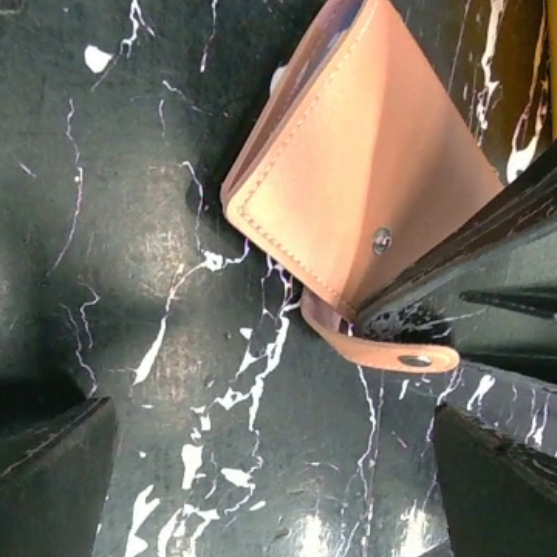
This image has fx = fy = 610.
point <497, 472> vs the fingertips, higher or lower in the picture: lower
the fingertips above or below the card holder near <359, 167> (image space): below
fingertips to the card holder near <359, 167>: 74 mm
